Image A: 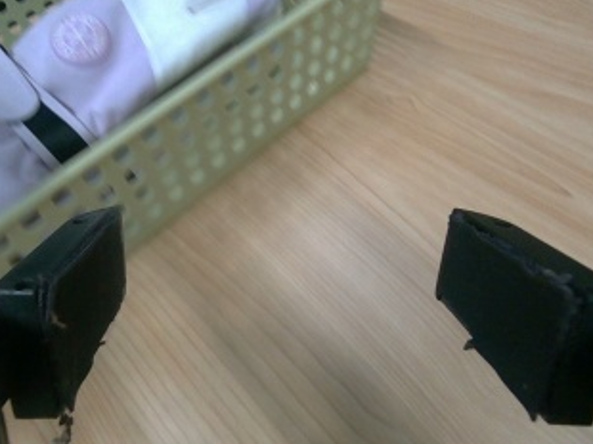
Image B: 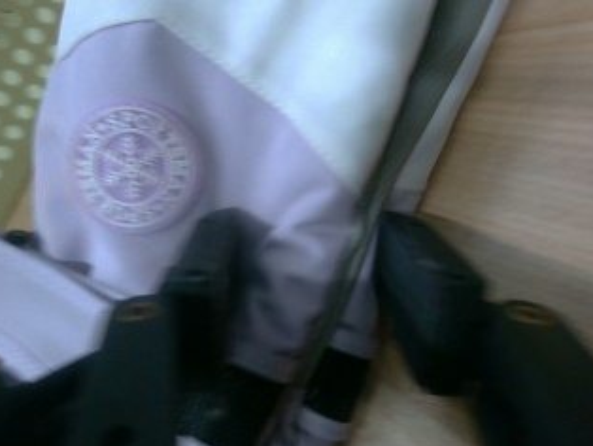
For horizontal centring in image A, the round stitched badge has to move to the right.
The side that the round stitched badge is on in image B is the left.
